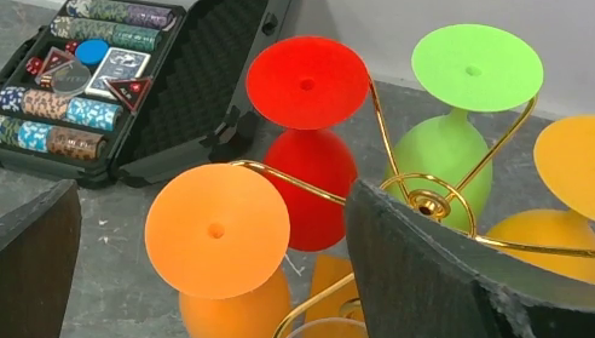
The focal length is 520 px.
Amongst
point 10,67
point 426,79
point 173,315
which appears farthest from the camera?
point 10,67

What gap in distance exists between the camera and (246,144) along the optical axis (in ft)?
1.72

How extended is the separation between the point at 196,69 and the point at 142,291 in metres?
0.29

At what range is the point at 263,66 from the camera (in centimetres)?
33.0

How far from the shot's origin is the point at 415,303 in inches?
4.05

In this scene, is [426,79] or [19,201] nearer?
[426,79]

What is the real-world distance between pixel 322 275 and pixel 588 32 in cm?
44.4

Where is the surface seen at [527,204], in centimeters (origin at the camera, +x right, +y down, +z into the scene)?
(27.8, 4.1, 69.4)

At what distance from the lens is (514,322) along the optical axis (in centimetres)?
7.1

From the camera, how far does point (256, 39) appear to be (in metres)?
0.57

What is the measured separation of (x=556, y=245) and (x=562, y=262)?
1.1 centimetres

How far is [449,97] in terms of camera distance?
325 millimetres

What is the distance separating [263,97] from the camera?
318 millimetres

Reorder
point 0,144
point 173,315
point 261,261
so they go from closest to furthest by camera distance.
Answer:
point 261,261
point 173,315
point 0,144

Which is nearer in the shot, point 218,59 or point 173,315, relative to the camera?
point 173,315

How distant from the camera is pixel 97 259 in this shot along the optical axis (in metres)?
0.61

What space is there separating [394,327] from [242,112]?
42.7 centimetres

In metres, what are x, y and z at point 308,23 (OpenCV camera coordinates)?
(0.016, -0.220, 0.789)

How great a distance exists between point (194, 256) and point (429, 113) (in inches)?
22.60

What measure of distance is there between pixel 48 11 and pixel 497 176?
2.528ft

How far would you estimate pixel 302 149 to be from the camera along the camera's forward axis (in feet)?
1.24

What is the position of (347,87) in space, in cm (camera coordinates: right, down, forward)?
(2.9, -5.0, 32.4)

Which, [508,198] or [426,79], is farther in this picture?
[508,198]
